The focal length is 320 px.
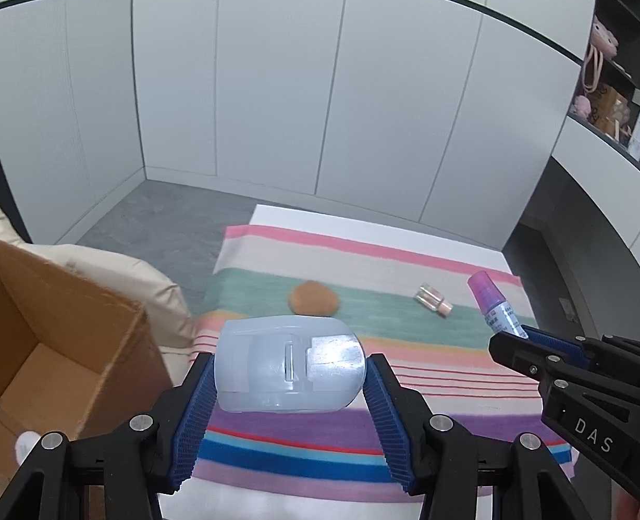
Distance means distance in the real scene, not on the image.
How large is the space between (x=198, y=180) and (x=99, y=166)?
488 millimetres

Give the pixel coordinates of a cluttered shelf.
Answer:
(630, 110)

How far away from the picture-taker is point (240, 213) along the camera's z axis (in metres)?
1.348

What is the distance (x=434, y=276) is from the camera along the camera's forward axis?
0.539 metres

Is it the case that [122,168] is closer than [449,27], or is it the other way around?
[449,27]

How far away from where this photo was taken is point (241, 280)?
1.500ft

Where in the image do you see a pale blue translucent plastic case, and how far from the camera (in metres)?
(286, 350), 0.110 metres

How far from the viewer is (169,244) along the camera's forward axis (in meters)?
1.141

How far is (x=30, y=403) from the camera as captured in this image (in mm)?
262

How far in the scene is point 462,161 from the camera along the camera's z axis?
1.129 metres

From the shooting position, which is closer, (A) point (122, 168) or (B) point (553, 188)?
(A) point (122, 168)

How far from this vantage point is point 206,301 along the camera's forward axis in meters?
0.433

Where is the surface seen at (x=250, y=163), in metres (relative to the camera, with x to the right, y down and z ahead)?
(-0.296, -0.424, 1.328)

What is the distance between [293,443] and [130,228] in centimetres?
121.6

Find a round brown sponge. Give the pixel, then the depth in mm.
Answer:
[313, 298], 438 mm

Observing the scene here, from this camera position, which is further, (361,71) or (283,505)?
(361,71)

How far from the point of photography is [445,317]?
472mm

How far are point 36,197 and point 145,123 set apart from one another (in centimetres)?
66.3

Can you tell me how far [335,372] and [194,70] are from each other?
1.362m

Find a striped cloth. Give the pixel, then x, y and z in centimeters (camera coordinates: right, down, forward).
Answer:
(465, 401), at (19.8, 18.3, 36.5)

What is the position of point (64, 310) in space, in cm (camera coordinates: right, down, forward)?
(-26.0, 4.8, 24.8)
